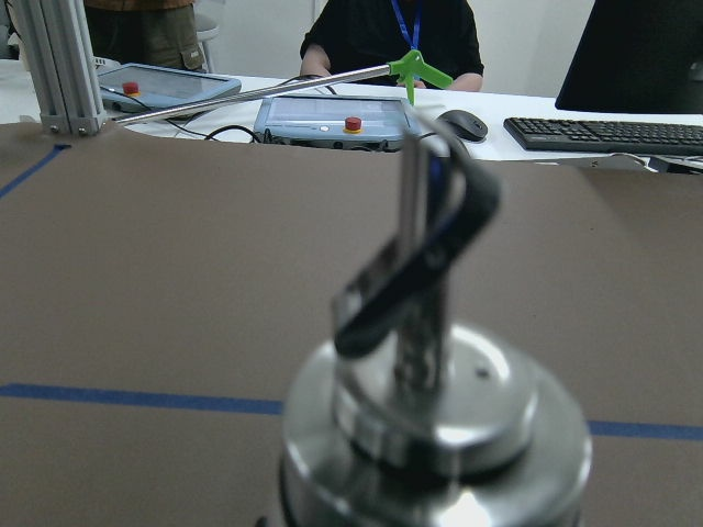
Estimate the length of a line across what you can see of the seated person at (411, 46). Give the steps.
True span: about 55.3 cm
Edge pixels: (301, 46), (478, 46)
Span in the image = 478 - 301 = 177 px
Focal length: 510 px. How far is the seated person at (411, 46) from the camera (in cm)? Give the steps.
Depth = focal length * true span / span in the image = 510 * 55.3 / 177 = 159.3 cm
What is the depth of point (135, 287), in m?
0.380
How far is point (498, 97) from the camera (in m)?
1.224
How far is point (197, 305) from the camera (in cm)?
36.8
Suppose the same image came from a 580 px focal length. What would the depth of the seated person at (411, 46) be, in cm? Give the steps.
Depth = focal length * true span / span in the image = 580 * 55.3 / 177 = 181.2 cm
